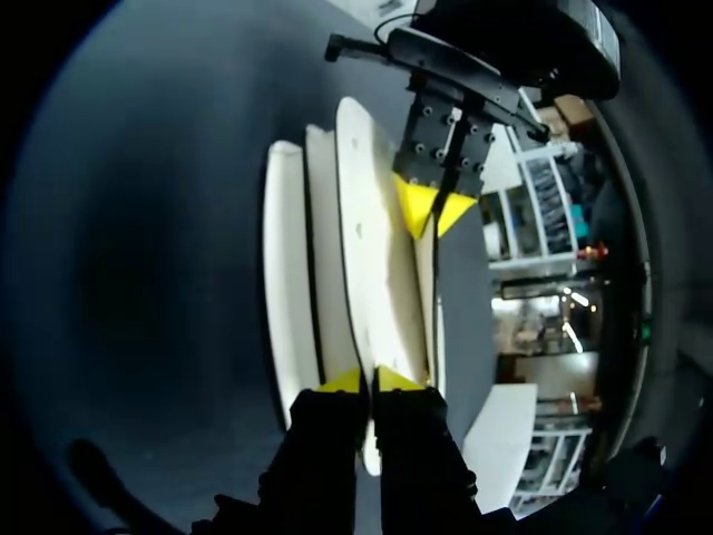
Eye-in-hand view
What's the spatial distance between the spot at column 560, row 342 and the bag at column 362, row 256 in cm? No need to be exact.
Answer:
414 cm
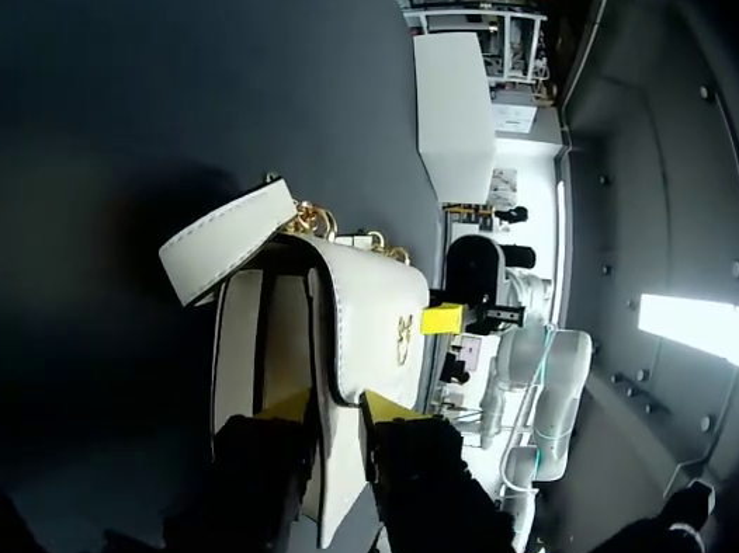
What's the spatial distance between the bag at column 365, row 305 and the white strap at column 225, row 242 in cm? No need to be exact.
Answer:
6 cm
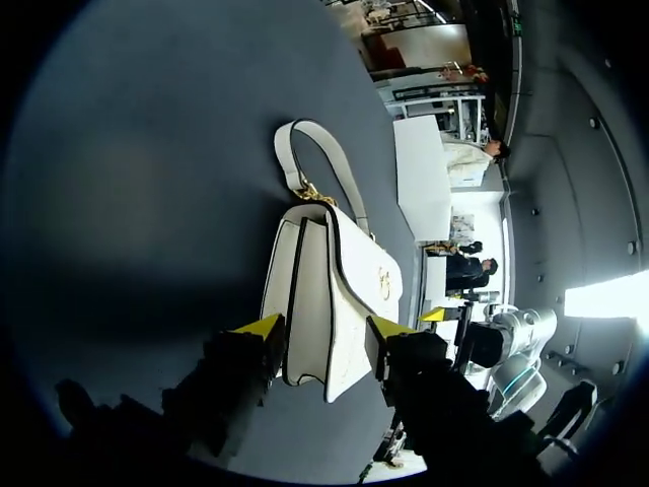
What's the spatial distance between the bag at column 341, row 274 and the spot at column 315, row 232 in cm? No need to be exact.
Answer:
4 cm
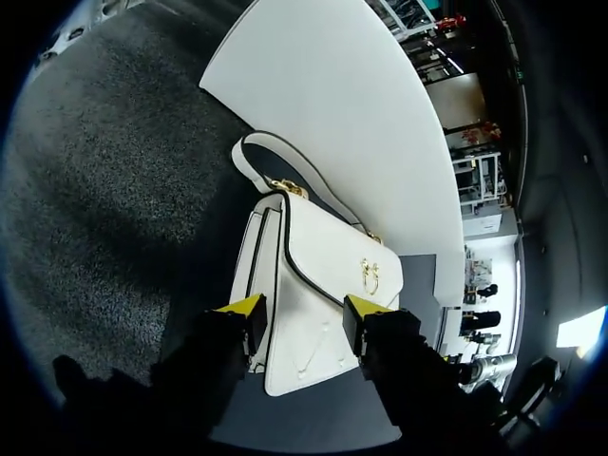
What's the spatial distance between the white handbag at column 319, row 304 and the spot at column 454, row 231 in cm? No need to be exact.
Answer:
21 cm
